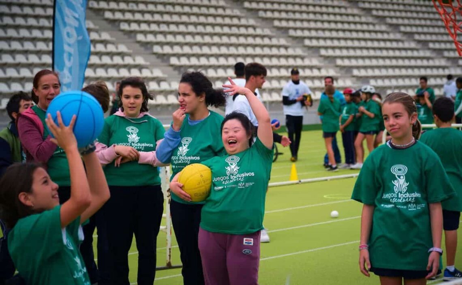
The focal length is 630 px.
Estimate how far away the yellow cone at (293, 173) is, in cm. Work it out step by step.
Endpoints: (294, 162), (294, 181)
Physical span ≈ 36.7 cm
Apparent span = 181 - 162 = 19 px
Distance = focal length * physical span / apparent span = 630 * 36.7 / 19 = 1216.9 cm
